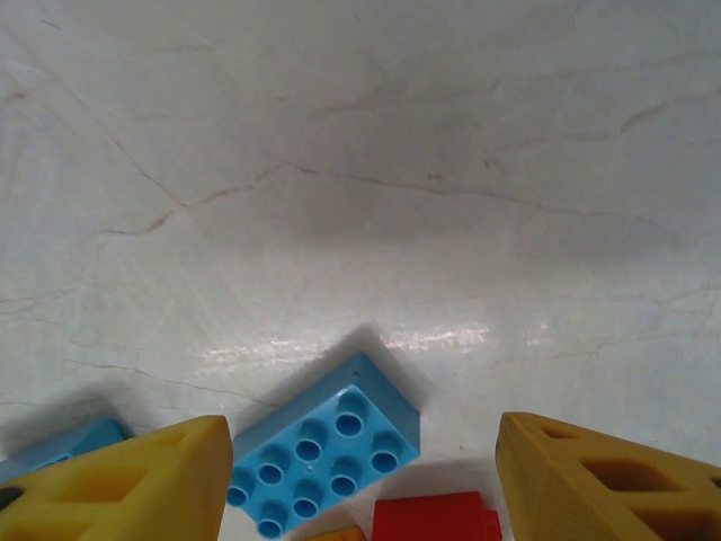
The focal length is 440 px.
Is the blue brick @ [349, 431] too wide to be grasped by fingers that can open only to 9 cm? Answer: Nope.
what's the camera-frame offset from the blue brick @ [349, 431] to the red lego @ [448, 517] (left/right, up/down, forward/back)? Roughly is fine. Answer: Right: 3 cm / down: 4 cm / forward: 2 cm.
